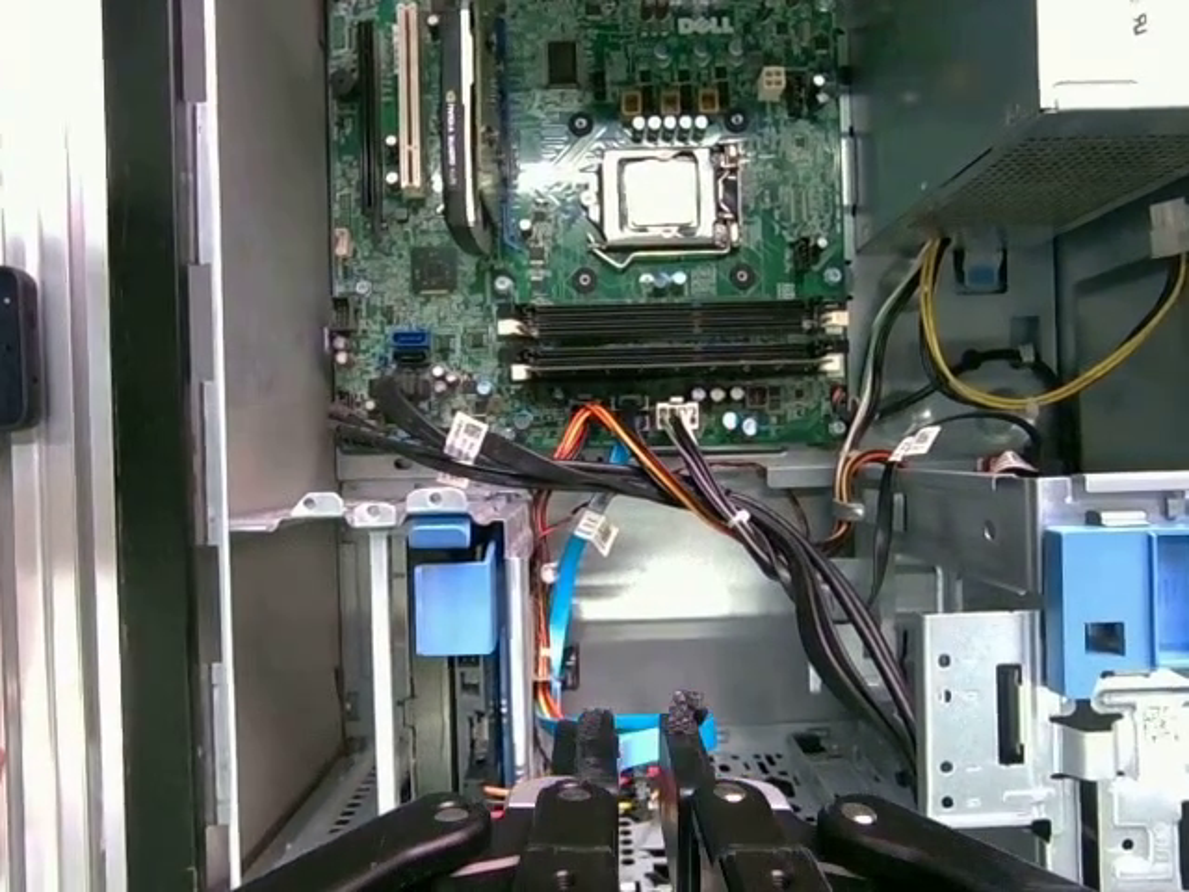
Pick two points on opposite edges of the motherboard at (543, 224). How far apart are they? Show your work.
Actual size: about 24.1 cm
Edge pixels: (333, 224), (840, 224)
Size in pixels = 840 - 333 = 507 px
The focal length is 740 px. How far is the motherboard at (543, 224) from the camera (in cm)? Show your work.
Distance = focal length * actual size / size in pixels = 740 * 24.1 / 507 = 35.2 cm
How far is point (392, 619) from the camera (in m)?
0.213
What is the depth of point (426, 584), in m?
0.208
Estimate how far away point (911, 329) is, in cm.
35.4
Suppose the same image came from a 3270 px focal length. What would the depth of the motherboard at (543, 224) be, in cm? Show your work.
Distance = focal length * actual size / size in pixels = 3270 * 24.1 / 507 = 155.4 cm
